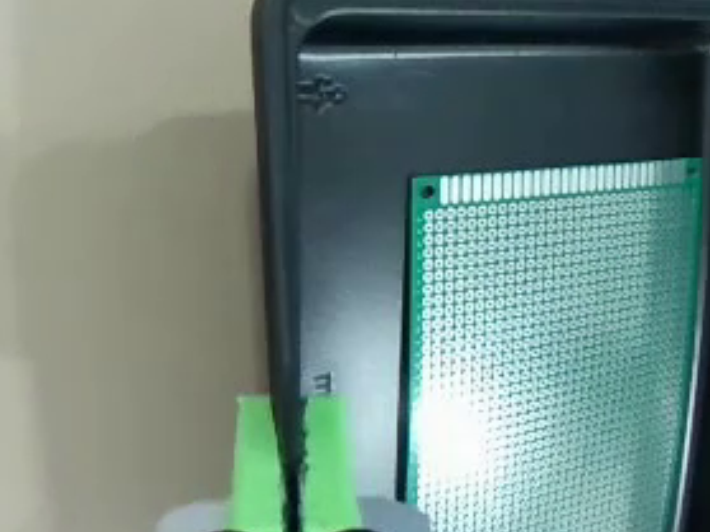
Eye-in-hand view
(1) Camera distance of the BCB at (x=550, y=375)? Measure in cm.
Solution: Roughly 18.3 cm.
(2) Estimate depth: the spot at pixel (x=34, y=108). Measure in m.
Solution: Roughly 0.165 m.
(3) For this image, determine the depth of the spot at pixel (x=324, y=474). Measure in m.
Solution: Roughly 0.131 m.
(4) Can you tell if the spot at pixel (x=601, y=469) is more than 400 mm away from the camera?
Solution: No.
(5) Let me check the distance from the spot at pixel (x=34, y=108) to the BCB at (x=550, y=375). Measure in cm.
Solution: Roughly 11.5 cm.
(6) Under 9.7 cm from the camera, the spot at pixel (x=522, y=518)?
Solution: No.
